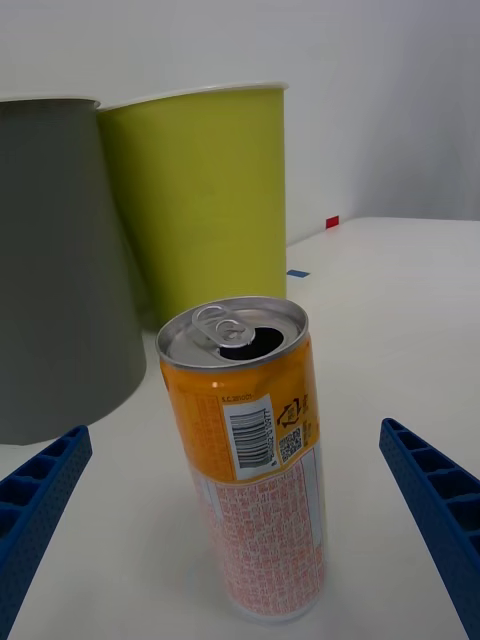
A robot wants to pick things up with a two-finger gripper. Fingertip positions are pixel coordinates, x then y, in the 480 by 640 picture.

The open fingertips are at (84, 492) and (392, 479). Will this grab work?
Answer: No

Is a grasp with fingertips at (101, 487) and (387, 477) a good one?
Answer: No

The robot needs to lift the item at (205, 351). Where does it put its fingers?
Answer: [[144, 412], [341, 375]]

